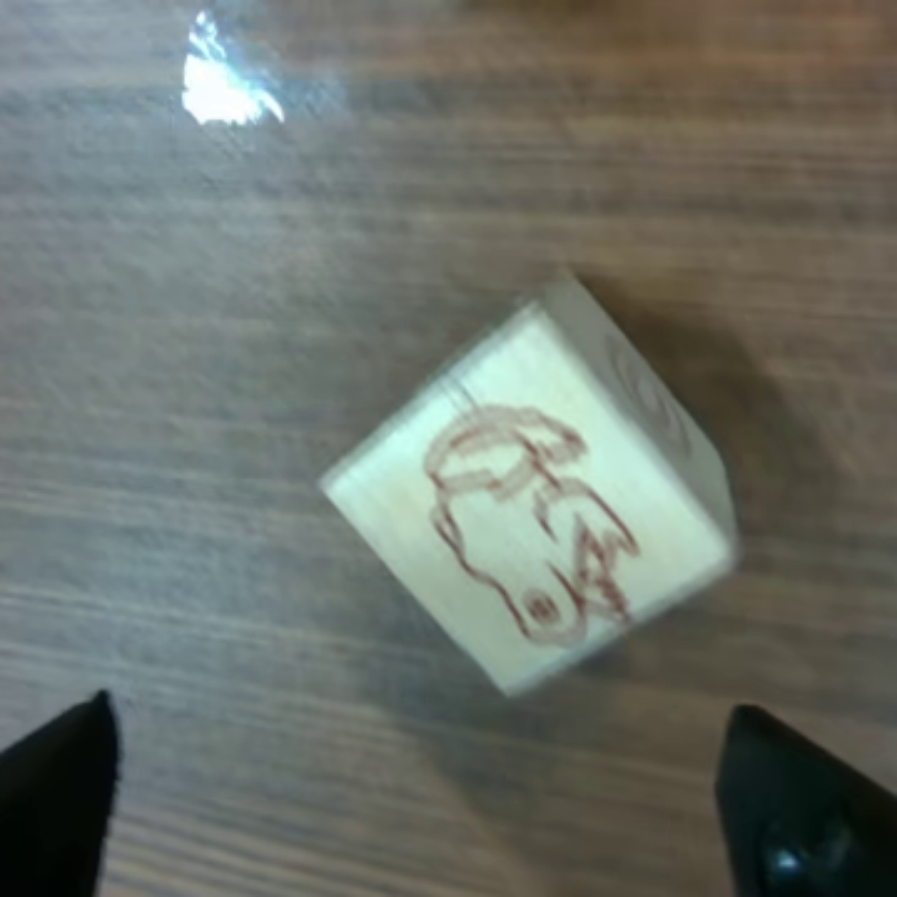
Q1. Where is the pale wooden cube left-right relative to the gripper fingers, and how far?
A1. Right: 1.1 centimetres.

Q2. Tell me the distance from the viewpoint to the pale wooden cube.
A2. 7.7 centimetres.

Q3. How much higher or lower than the tool line is the pale wooden cube, as seen by the wrist camera?
A3. Up: 3.5 centimetres.

